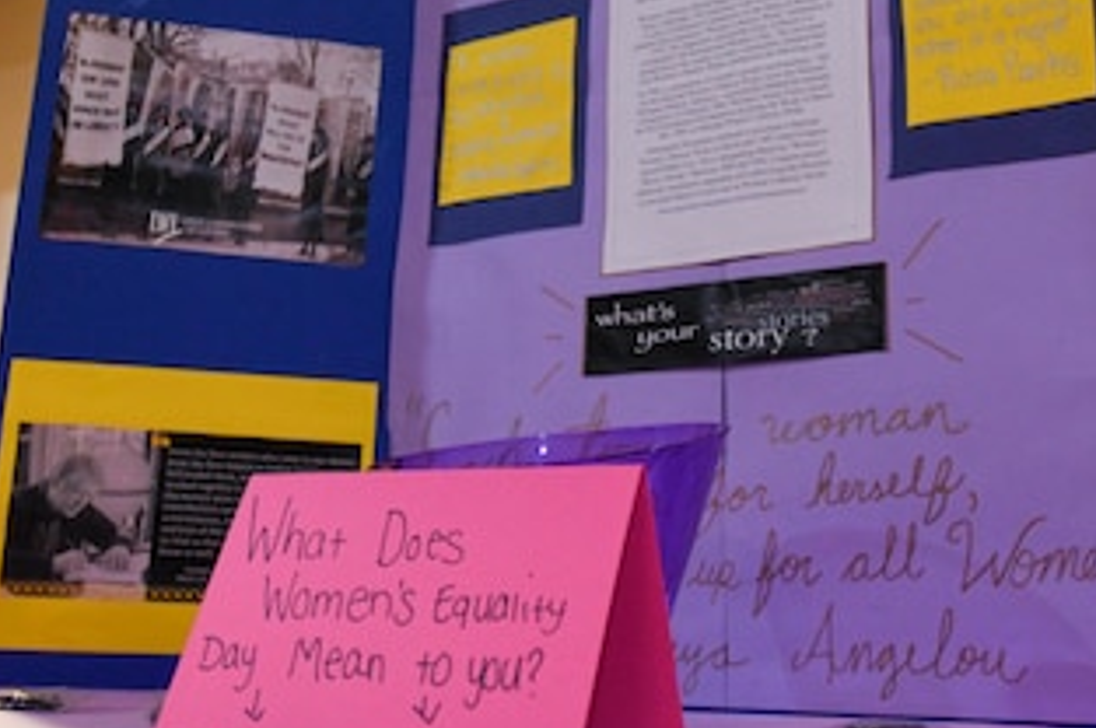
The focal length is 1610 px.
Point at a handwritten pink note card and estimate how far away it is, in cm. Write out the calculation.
Position in the image: (435, 624)
Edge pixels: (183, 645), (667, 624)
Span in the image = √((667 - 183)² + (645 - 624)²) = 484 px
Physical span ≈ 22.0 cm
Depth = focal length · physical span / span in the image = 1610 · 22.0 / 484 = 73.2 cm
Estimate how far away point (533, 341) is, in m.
1.118
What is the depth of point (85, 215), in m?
1.153
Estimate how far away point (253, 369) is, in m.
1.145
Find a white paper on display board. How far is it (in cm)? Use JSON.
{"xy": [740, 82], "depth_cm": 108.1}
